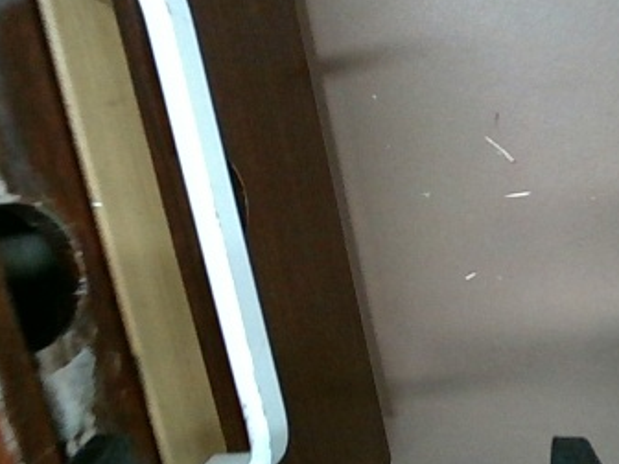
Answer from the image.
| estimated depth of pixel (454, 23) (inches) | 12.5 |
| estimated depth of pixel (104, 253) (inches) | 8.3 |
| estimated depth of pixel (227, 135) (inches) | 10.5 |
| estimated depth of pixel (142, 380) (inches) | 8.5 |
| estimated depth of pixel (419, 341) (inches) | 14.5 |
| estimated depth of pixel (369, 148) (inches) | 13.8 |
